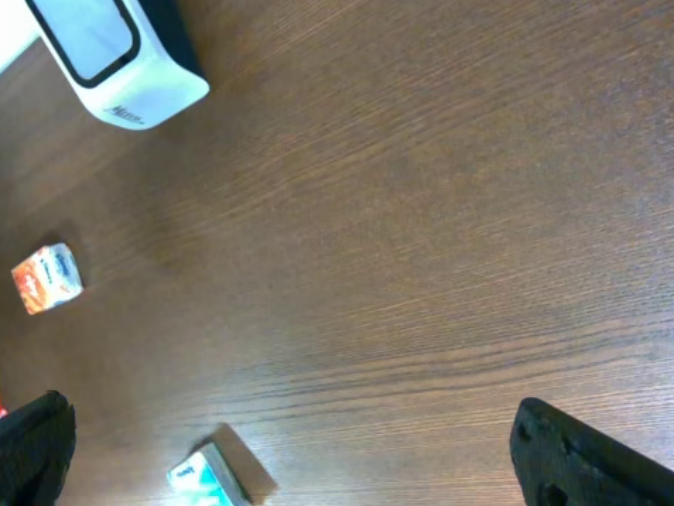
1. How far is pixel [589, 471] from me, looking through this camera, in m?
The camera is 0.075 m from pixel [589, 471].
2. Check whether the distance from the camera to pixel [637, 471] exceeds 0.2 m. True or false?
false
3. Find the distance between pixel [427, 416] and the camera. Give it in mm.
Roughly 341 mm.
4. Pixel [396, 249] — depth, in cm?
Its depth is about 33.0 cm.
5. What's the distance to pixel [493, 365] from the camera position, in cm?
The camera is 31.9 cm from pixel [493, 365].
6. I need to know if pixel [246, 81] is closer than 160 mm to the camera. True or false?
false
